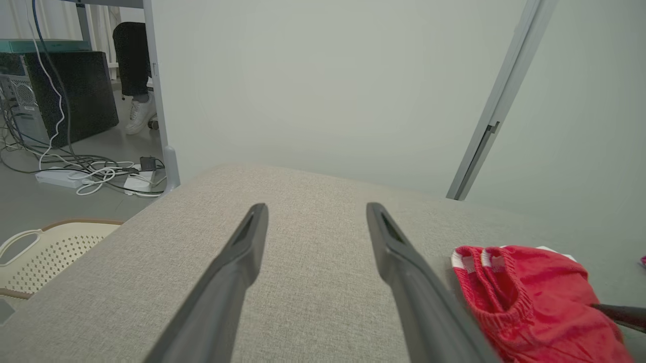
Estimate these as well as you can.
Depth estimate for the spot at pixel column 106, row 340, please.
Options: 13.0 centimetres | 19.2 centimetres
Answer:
19.2 centimetres
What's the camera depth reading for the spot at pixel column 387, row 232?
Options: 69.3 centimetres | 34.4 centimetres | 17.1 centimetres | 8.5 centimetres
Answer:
8.5 centimetres
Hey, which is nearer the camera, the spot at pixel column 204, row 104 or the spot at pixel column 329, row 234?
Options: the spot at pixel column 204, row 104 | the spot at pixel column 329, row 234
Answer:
the spot at pixel column 329, row 234
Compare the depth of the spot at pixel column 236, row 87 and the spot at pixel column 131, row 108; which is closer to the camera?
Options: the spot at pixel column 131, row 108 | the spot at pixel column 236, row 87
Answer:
the spot at pixel column 236, row 87
